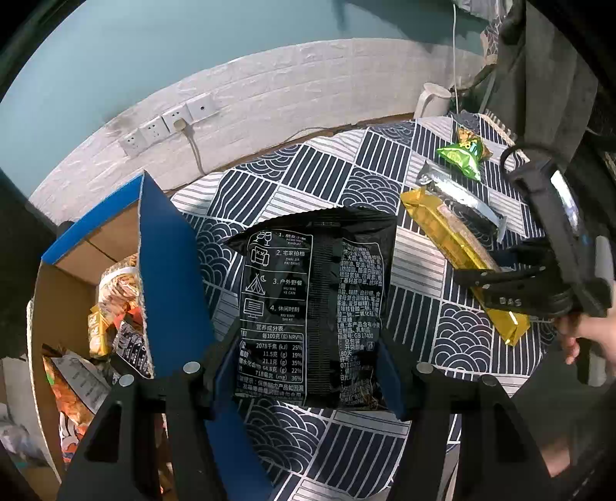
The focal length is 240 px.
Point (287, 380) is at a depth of 0.086m.
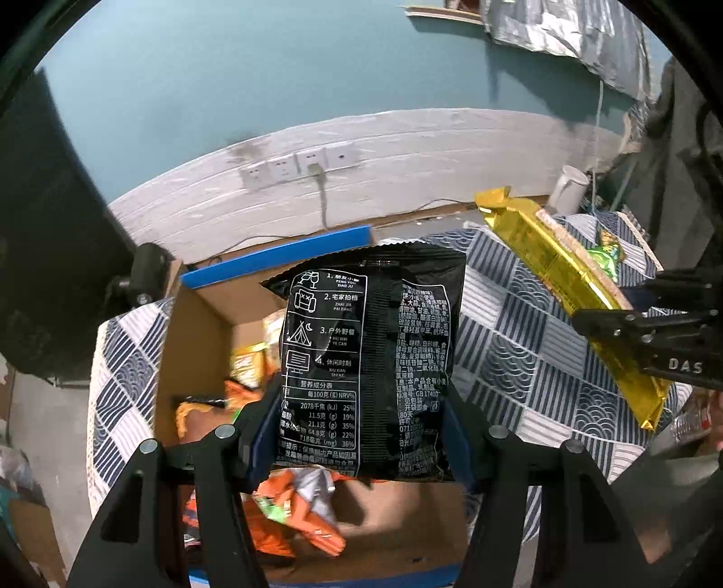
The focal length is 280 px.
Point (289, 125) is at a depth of 0.619m.
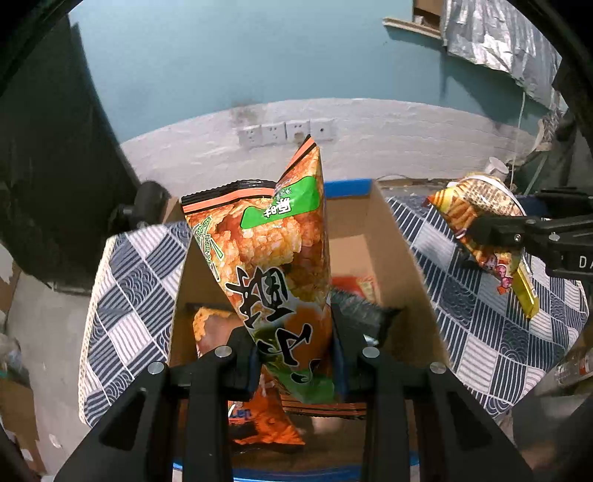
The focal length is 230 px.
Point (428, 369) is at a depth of 0.064m.
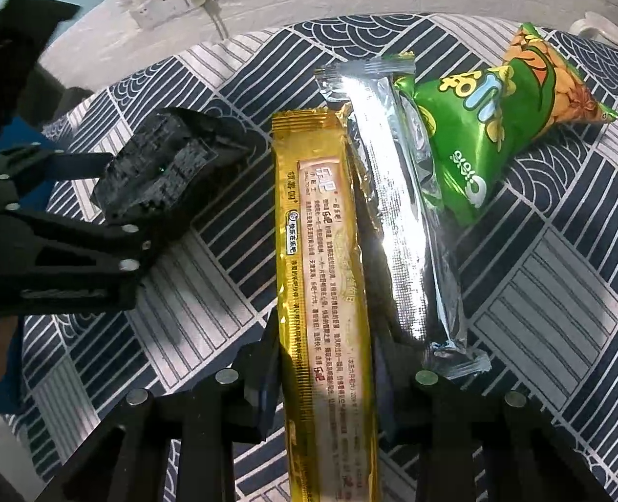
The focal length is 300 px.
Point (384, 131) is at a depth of 0.110m.
